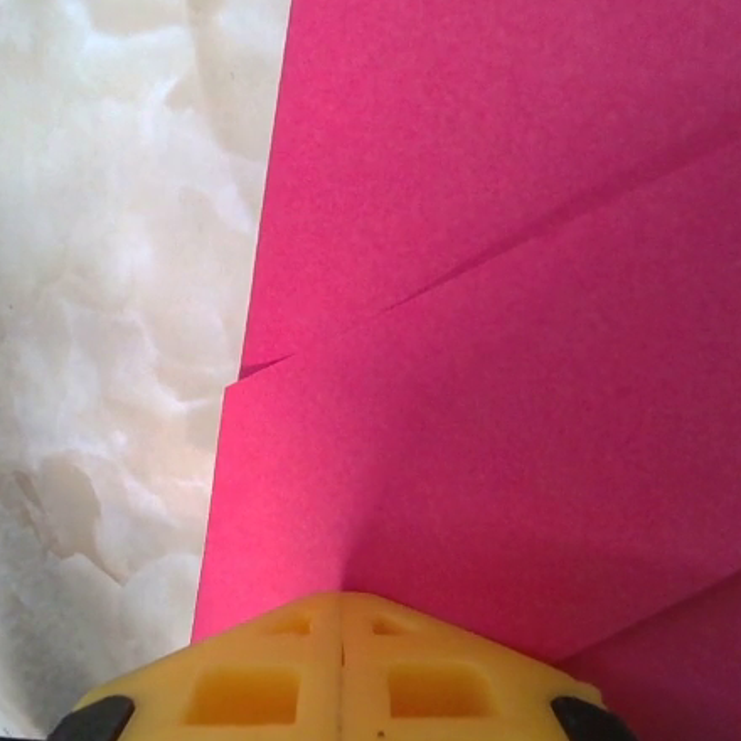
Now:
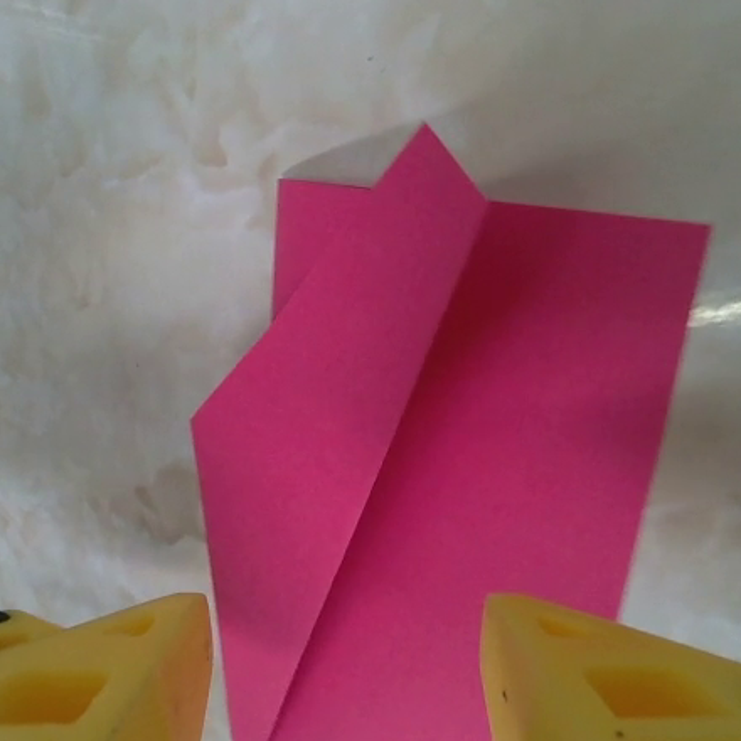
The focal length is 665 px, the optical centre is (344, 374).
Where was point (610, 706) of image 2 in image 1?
on the gripper
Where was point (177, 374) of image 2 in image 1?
[62, 332]
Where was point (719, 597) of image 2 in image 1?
out of view
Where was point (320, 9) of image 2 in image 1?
out of view
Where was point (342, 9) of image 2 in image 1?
out of view
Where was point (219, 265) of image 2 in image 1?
[120, 169]
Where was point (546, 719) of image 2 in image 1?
on the gripper
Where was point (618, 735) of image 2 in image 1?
on the gripper
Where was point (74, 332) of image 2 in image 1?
out of view
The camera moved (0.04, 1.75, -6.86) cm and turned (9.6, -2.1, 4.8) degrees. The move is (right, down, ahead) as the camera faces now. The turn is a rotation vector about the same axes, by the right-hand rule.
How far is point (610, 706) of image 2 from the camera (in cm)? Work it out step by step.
Same point in image 1: it moves with the camera, so can't triangulate
Depth ≈ 7.2 cm
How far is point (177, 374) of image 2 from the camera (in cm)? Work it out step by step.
Same point in image 1: (62, 332)
Lens distortion: small
Without the rotation = (62, 332) rotated by (-9.6, 2.1, -4.8) degrees = (91, 466)
Parallax in y = 466 - 374 = 92 px
Pixels from centre = 466 - 374 = 92 px
Depth = (focal length × move down - pixels from centre × move ahead) / parallax = (665 × 1.75 - 92 × (-6.86)) / 92 = (1163.75 - (-631.12)) / 92 = 1794.87 / 92 = 19.5 cm
